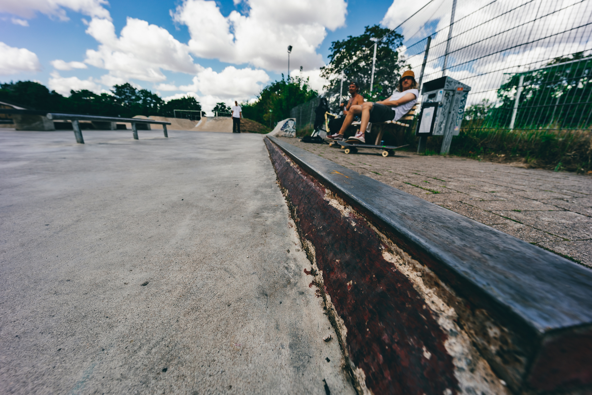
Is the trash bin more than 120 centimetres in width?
No
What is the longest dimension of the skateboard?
79 centimetres
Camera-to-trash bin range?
314 centimetres
